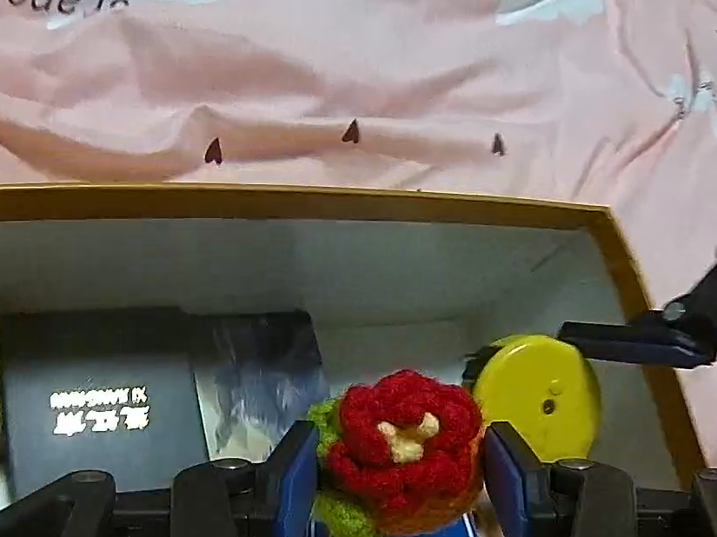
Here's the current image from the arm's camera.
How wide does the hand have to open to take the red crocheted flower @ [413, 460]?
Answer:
3.5 cm
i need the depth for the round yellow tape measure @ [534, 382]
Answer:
21.1 cm
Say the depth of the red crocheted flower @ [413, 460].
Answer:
13.4 cm
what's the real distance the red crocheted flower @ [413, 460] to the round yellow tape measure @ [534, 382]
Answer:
8.7 cm
